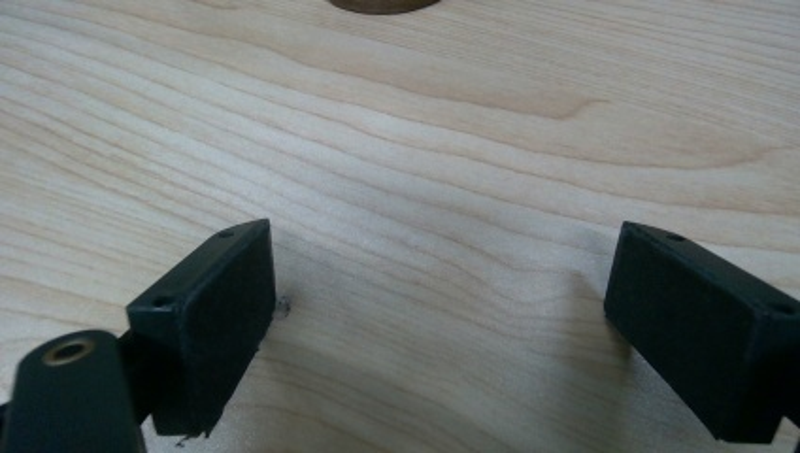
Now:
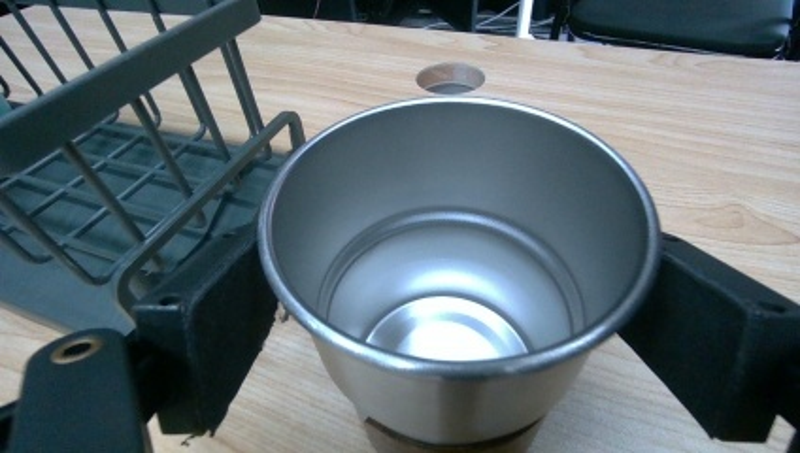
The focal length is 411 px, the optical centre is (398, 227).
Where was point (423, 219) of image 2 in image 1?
out of view
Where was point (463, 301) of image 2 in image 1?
out of view
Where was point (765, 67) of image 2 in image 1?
out of view
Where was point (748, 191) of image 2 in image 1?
out of view
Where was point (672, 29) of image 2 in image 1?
out of view
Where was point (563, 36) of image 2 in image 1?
out of view
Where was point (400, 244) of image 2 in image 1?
out of view
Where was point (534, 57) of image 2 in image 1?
out of view
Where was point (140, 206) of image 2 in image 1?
out of view
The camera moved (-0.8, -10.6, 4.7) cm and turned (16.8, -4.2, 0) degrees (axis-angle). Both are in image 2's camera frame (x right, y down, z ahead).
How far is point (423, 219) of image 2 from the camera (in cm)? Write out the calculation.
In image 1: out of view, so can't triangulate
Estimated depth ≈ 11.9 cm
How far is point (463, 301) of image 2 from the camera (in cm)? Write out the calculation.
In image 1: out of view, so can't triangulate
Estimated depth ≈ 12.9 cm
